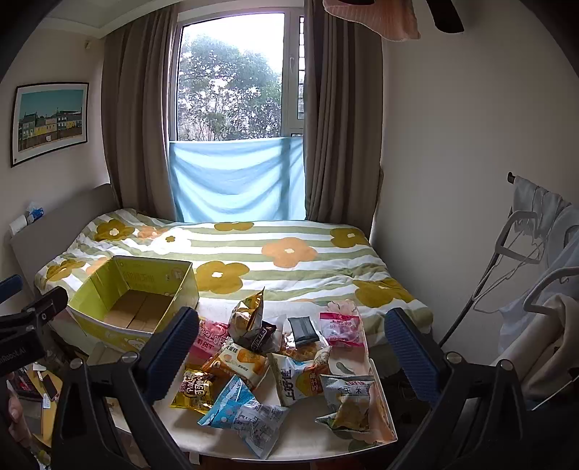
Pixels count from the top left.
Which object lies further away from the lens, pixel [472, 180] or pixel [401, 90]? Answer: Pixel [401, 90].
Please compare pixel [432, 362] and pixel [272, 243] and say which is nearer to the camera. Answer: Pixel [432, 362].
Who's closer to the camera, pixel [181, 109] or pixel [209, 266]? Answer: Pixel [209, 266].
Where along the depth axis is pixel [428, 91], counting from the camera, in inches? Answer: About 27.7 inches.
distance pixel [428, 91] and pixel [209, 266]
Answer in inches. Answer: About 54.9 inches.
